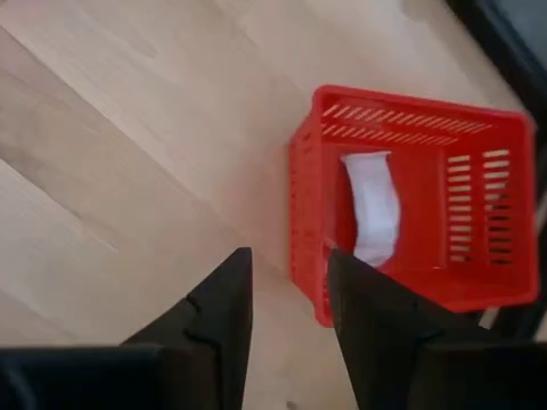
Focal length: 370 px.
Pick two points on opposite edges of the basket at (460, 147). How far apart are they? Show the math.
Real size: about 14.3 cm
Edges: (290, 207), (534, 196)
Size in pixels = sqrt((534 - 290)^2 + (207 - 196)^2) = 244 px
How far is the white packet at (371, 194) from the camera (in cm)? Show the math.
Real size: about 7.0 cm
Edges: (366, 154), (382, 264)
Size in pixels = sqrt((382 - 366)^2 + (264 - 154)^2) = 111 px
Depth = focal length * real size / size in pixels = 370 * 7.0 / 111 = 23.3 cm
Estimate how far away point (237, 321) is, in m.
0.064
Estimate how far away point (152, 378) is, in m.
0.035
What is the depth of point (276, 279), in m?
0.216
